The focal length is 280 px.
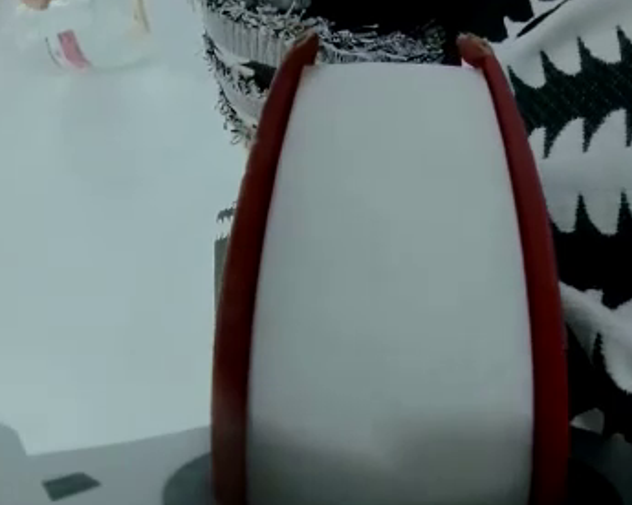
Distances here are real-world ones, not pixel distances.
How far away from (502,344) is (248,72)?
24.9 centimetres

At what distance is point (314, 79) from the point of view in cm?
9.6

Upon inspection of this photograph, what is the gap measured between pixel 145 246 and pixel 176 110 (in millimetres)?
341

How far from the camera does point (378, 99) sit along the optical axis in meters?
0.09

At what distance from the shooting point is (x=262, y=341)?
0.07 m

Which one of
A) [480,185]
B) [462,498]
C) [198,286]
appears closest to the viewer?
[462,498]

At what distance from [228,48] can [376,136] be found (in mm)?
190

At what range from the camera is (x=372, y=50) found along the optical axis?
0.16 m

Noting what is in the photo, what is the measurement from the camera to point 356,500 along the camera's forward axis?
0.05 metres

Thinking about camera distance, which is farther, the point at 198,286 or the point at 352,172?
the point at 198,286

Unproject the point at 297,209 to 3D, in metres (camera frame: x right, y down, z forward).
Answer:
(-0.005, -0.012, 0.076)

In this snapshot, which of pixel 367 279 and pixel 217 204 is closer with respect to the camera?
pixel 367 279

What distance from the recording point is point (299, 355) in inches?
2.45

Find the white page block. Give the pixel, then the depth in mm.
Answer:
(391,273), 64 mm

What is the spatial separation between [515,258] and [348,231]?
4.4 centimetres

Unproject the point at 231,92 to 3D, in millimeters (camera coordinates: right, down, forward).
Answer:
(-81, -143, 241)

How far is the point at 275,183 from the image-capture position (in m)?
0.08

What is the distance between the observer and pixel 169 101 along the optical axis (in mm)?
673
